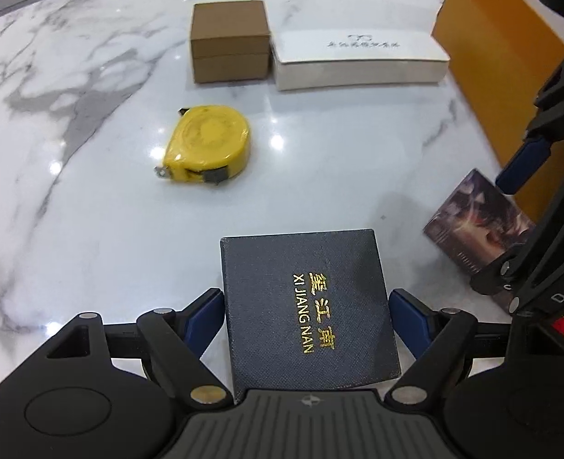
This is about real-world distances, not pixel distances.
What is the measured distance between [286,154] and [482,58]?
0.188 m

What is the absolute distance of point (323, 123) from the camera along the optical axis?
0.738ft

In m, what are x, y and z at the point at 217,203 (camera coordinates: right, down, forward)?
(-0.037, -0.015, 0.194)

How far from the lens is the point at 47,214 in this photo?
0.182 metres

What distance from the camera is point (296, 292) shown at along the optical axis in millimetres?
127

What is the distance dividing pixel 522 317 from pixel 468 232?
101 millimetres

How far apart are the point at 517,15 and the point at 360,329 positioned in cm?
24.4

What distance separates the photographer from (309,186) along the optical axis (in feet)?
0.666

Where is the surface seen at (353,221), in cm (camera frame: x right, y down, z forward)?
(4.1, -0.4, 19.5)

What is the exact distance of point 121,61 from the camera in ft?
0.797

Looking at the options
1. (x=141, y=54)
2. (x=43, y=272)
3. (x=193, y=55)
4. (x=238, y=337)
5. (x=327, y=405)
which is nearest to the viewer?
(x=327, y=405)

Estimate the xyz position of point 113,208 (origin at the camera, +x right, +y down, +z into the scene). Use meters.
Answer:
(-0.102, -0.012, 0.187)

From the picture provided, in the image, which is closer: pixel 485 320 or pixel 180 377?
pixel 180 377

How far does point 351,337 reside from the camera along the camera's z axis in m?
0.122

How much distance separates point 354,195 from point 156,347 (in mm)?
153

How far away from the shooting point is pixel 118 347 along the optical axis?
0.293ft

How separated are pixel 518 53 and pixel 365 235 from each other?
0.193 m

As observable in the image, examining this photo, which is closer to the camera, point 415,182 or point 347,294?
point 347,294

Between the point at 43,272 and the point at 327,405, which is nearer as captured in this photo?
the point at 327,405

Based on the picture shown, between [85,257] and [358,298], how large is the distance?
15.0 cm

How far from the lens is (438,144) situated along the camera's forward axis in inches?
8.93

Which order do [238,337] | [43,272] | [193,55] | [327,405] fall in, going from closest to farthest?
1. [327,405]
2. [238,337]
3. [43,272]
4. [193,55]

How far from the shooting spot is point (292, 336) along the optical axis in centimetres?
12.1
